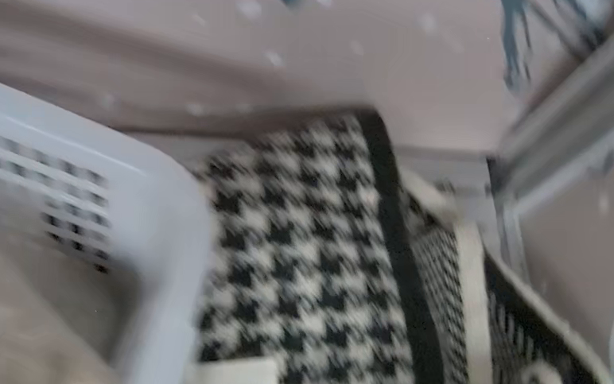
Please determine how far apart the spot at (190, 124) and the spot at (10, 320) are. Answer in m.
0.211 m
Guess how far the spot at (40, 340) is from the lens. Answer in m.
0.200 m
Given the spot at (437, 289) and the spot at (9, 354), return the one farther from the camera.
the spot at (437, 289)
Estimate depth: the spot at (384, 291). Answer in m.
0.286 m
Measure how far the spot at (9, 354) and the spot at (384, 291) are from each other. Answer in m.
0.171 m
whether the spot at (382, 246) is farther from the viewer than the spot at (10, 320)
yes
How far into the scene is the spot at (190, 124), counting from the camera, in m?
0.391 m
